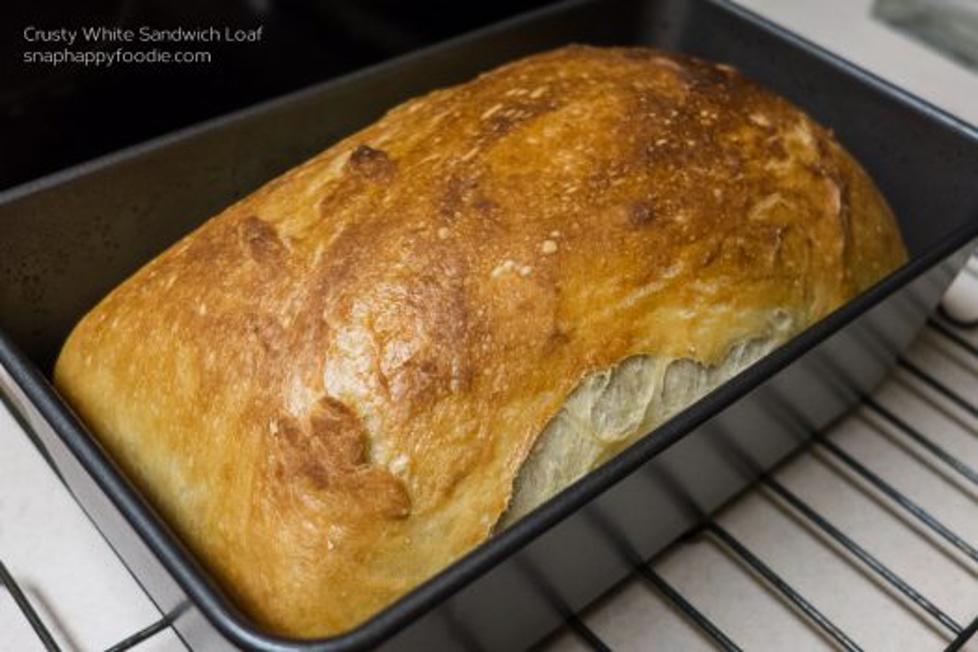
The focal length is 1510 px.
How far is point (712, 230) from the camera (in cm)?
37.1
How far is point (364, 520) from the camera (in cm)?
32.3
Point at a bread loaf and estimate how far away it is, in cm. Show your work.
Pixel: (466, 315)
Opposite edges: (131, 472), (831, 144)
Size in pixels = √((831 − 131)² + (472 − 144)²) = 773 px
True size ≈ 18.0 cm
Distance from the camera = focal length × true size / size in pixels = 1510 × 18.0 / 773 = 35.2 cm
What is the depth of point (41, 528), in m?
0.374
